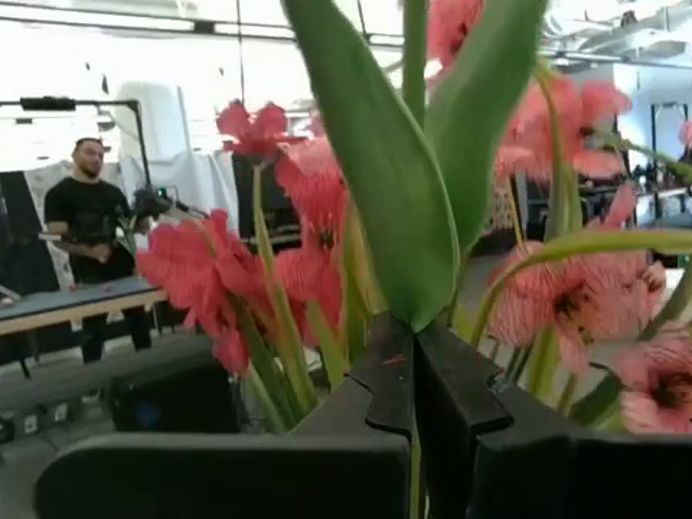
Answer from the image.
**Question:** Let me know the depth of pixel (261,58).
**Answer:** Approximately 3.83 meters.

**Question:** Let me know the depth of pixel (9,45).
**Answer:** Approximately 3.08 meters.

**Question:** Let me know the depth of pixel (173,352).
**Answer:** Approximately 2.38 meters.

